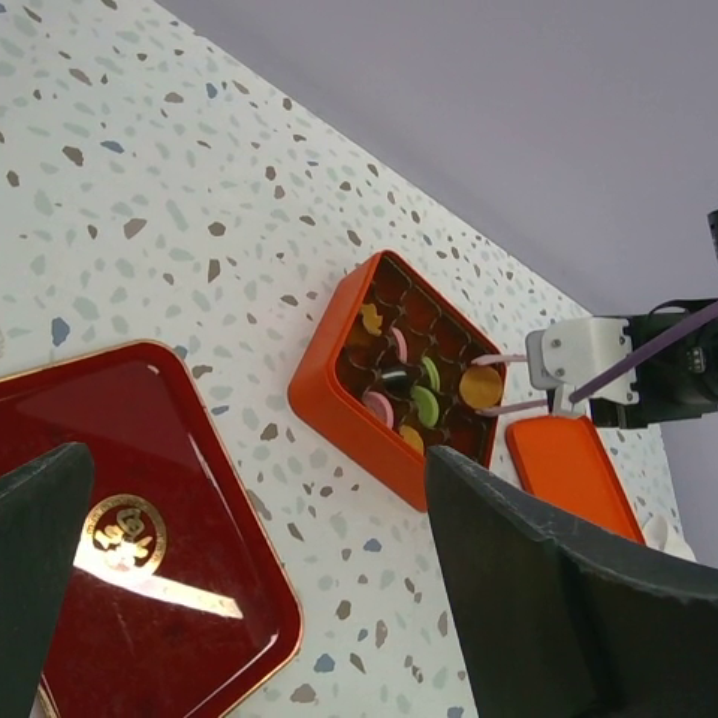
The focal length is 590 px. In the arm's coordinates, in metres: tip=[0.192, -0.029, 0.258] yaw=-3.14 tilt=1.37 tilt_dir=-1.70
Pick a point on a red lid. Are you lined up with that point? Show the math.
Red lid: pixel (181, 612)
Spot straight below the gripper: (37, 577)
Offset right in the image ~ 0.091 m
Offset up in the image ~ -0.015 m
Image right, in the arm's axes = (cos(yaw), sin(yaw)) = (cos(-3.14), sin(-3.14)) = (-1.000, -0.002)
Image up, in the arm's axes = (-sin(yaw), cos(yaw)) = (0.002, -1.000)
Move = offset right * image right + offset up * image up = 0.091 * (-1.000, -0.002) + (-0.015) * (0.002, -1.000) = (-0.091, 0.015) m
Target = tip + move = (0.192, -0.029) + (-0.091, 0.015) = (0.101, -0.014) m
Distance to move = sqrt((-0.091)**2 + 0.015**2) = 0.092 m
Lined up (within 0.02 m)? 0.092 >= 0.02, so no
